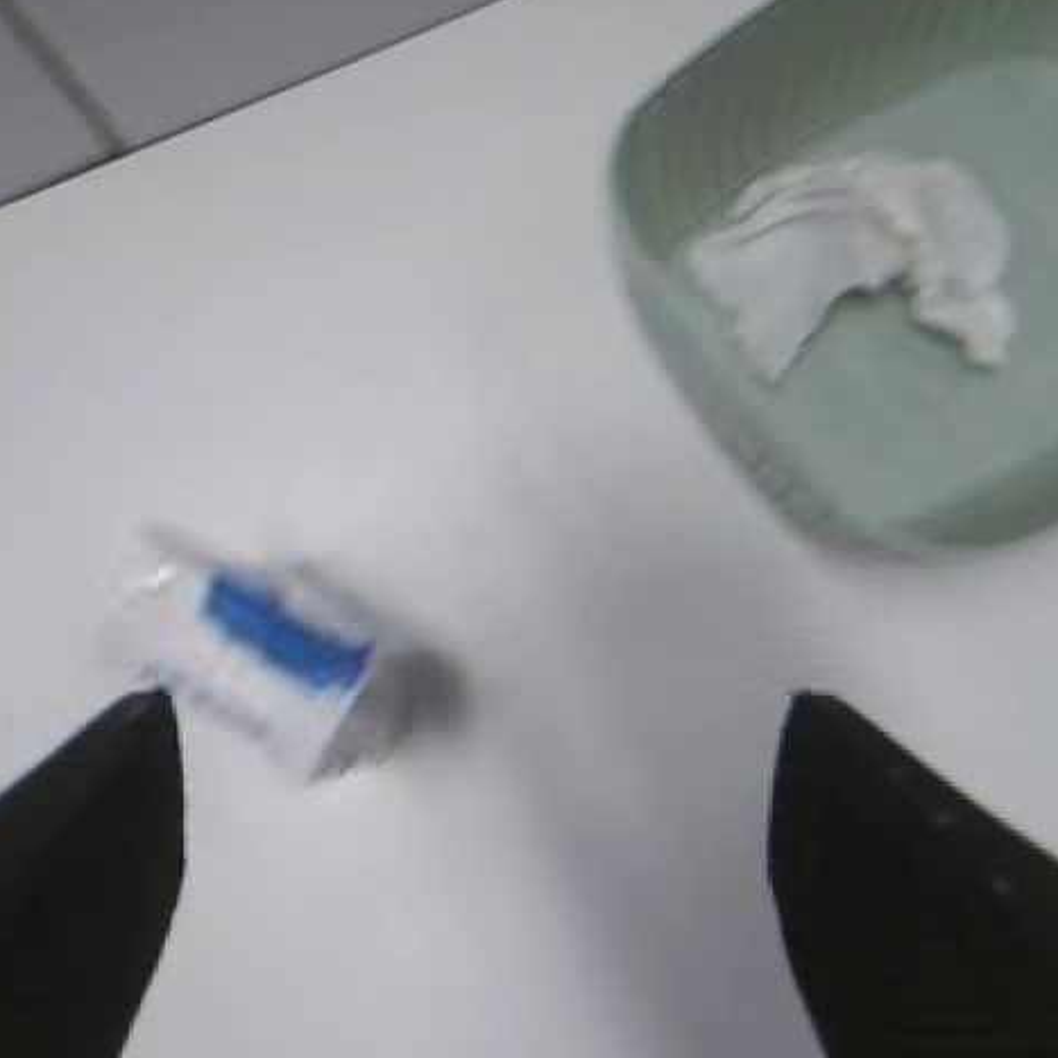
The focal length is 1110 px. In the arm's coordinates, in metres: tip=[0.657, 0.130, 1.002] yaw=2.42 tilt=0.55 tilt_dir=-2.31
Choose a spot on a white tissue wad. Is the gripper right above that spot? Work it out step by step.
White tissue wad: pixel (818, 232)
Where the gripper would land: (451, 725)
Error right in the image ≈ 0.123 m
Error up in the image ≈ 0.164 m
Image right, in the arm's axes = (cos(yaw), sin(yaw)) = (cos(2.42), sin(2.42)) = (-0.751, 0.661)
Image up, in the arm's axes = (-sin(yaw), cos(yaw)) = (-0.661, -0.751)
Move = error right × image right + error up × image up = 0.123 × (-0.751, 0.661) + 0.164 × (-0.661, -0.751) = (-0.201, -0.042) m
Goal = tip + move = (0.657, 0.130) + (-0.201, -0.042) = (0.456, 0.088) m
Distance to move = √((-0.201)² + (-0.042)²) = 0.205 m
Lined up (within 0.02 m)? 0.205 ≥ 0.02, so no
